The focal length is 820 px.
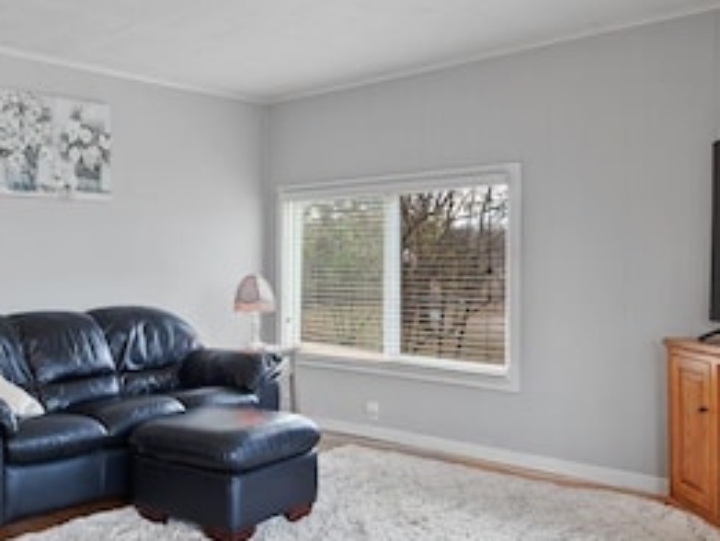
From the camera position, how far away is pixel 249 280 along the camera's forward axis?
5.49 m

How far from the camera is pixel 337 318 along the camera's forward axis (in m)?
5.98

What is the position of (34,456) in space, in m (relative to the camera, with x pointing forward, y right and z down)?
(3.36, -1.42, 0.81)

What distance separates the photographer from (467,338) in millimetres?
5265

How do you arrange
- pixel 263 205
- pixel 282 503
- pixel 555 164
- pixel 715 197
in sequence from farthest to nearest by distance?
1. pixel 263 205
2. pixel 555 164
3. pixel 715 197
4. pixel 282 503

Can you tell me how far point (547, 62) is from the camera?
4.87 m

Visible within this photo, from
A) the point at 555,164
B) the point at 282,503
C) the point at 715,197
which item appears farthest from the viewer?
the point at 555,164

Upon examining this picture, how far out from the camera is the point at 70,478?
11.6 ft

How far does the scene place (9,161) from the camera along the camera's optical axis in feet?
14.8

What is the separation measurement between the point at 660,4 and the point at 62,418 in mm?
3489

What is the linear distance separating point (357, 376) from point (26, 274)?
2.34 metres

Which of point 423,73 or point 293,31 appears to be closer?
point 293,31

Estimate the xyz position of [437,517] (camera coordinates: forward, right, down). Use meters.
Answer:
(3.77, 0.32, 1.11)

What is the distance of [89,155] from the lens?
495 cm

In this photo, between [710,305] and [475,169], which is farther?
[475,169]

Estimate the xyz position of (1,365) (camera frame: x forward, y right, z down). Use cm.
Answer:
(400, -187, 50)

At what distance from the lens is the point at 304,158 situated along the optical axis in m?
6.03

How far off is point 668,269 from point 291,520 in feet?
7.65

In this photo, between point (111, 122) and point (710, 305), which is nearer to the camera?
point (710, 305)

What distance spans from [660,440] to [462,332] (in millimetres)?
1300

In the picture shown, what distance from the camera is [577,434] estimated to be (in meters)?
4.75

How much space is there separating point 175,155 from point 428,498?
2.90 m

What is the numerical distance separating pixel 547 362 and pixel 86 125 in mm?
3107
